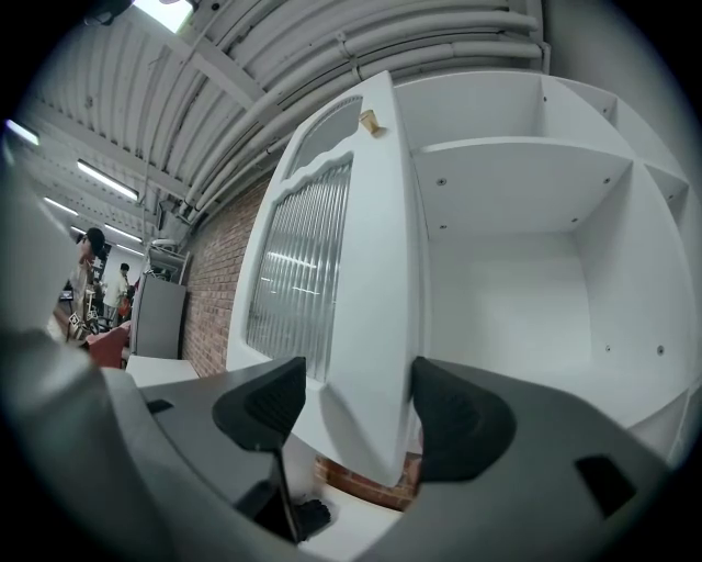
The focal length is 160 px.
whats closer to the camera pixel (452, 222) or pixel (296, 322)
pixel (296, 322)
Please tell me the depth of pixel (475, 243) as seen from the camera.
0.323 m
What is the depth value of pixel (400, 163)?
0.121 m
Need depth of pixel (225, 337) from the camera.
0.828 m
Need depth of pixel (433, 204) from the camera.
0.261 m
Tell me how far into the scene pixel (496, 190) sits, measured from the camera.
0.194 m
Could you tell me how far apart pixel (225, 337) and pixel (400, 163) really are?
1.173 m
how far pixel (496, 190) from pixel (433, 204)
0.107 m
